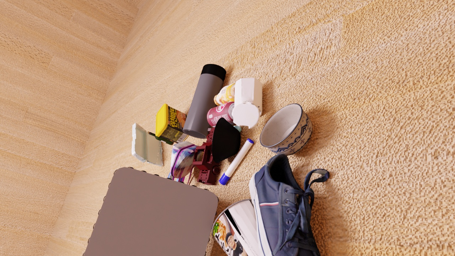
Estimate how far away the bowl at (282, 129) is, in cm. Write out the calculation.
Opposite edges: (262, 145), (301, 106)
Actual span ≈ 11.8 cm
Apparent span = √((301 - 262)² + (145 - 106)²) = 55 px
Focal length ≈ 330 px
Distance = focal length · actual span / apparent span = 330 · 11.8 / 55 = 70.8 cm
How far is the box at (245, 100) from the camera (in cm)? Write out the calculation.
Opposite edges: (254, 78), (249, 128)
Actual span ≈ 13.3 cm
Apparent span = √((254 - 249)² + (128 - 78)²) = 50 px
Distance = focal length · actual span / apparent span = 330 · 13.3 / 50 = 87.8 cm
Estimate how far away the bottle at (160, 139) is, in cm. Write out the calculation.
Opposite edges: (148, 133), (173, 144)
Actual span ≈ 10.6 cm
Apparent span = √((173 - 148)² + (144 - 133)²) = 27 px
Distance = focal length · actual span / apparent span = 330 · 10.6 / 27 = 129.6 cm
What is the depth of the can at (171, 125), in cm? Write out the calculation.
Opposite edges: (167, 104), (167, 139)
Actual span ≈ 13.3 cm
Apparent span = 139 - 104 = 35 px
Distance = focal length · actual span / apparent span = 330 · 13.3 / 35 = 125.4 cm
